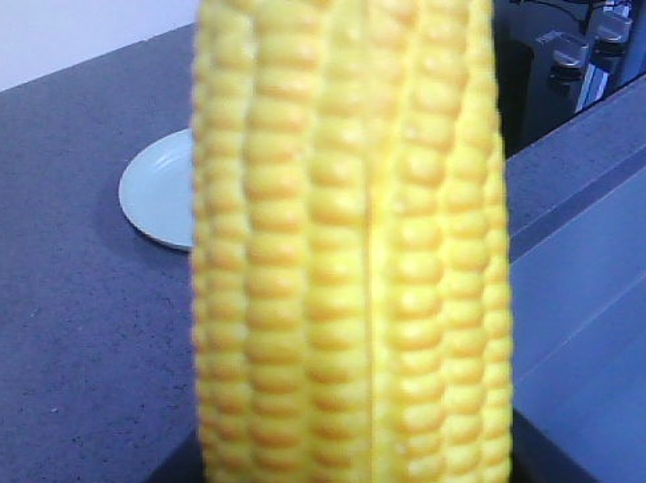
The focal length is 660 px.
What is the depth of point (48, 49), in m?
0.807
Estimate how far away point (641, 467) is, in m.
1.263
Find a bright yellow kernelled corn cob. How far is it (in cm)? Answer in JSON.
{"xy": [352, 320], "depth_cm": 8.4}
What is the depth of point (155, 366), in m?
0.512
